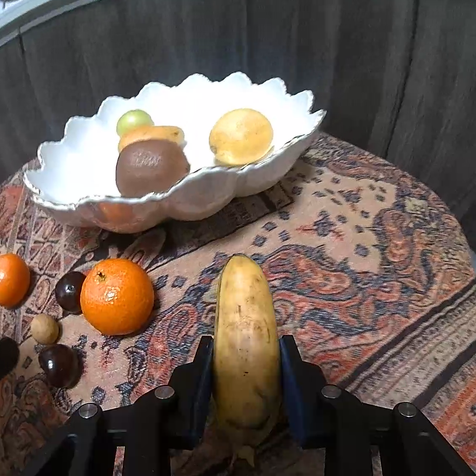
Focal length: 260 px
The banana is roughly 27 millimetres across.
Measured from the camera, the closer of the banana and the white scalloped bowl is the banana.
